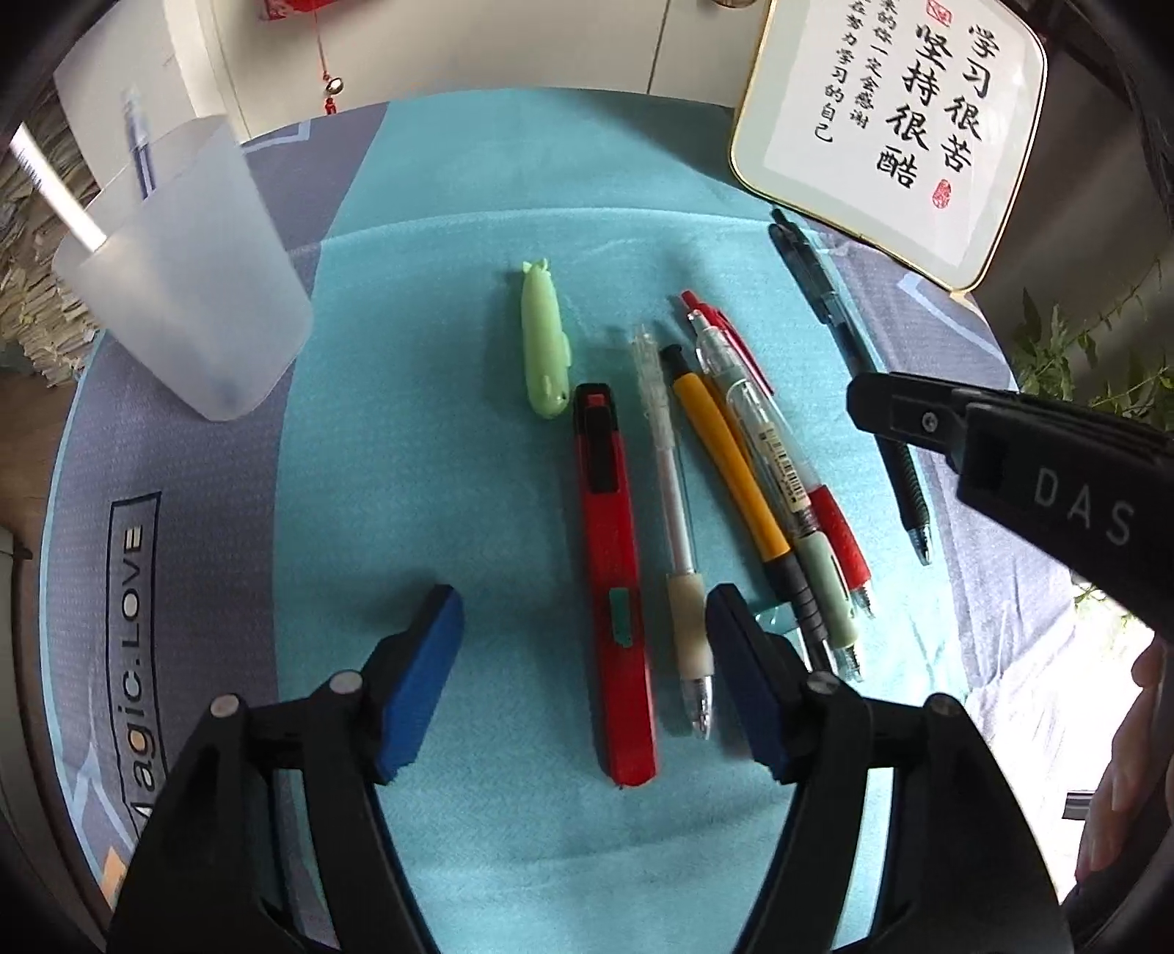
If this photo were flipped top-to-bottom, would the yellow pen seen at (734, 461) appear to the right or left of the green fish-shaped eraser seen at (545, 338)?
Right.

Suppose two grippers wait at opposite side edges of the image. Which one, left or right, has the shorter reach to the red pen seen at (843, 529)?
Right.

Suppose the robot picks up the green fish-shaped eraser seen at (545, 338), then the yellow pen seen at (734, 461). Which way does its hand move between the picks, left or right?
Right.

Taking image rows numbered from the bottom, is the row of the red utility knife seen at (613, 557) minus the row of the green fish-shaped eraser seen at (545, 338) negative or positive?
Negative.

